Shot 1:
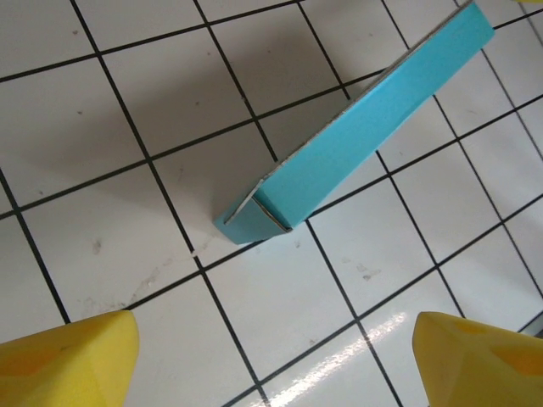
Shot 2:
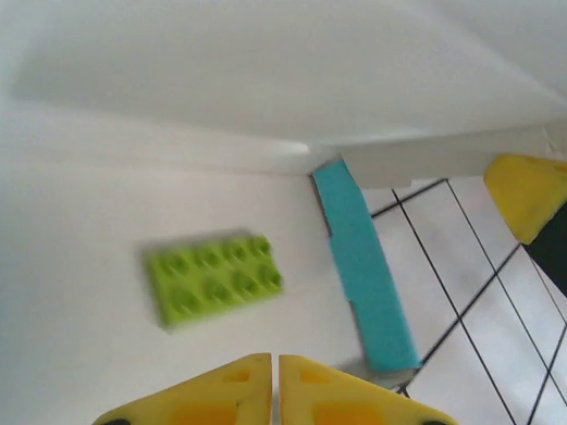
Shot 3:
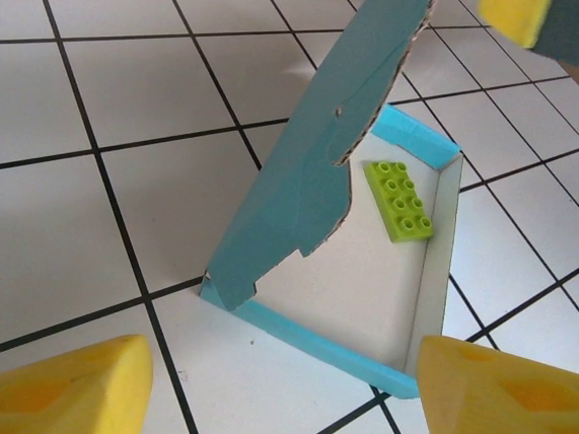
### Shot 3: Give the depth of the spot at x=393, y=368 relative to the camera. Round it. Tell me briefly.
It's 24 centimetres away.

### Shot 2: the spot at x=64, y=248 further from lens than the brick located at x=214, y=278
no

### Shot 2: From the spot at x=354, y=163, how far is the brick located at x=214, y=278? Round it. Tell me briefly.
About 11 centimetres apart.

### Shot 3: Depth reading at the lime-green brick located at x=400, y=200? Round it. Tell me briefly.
Somewhere near 30 centimetres.

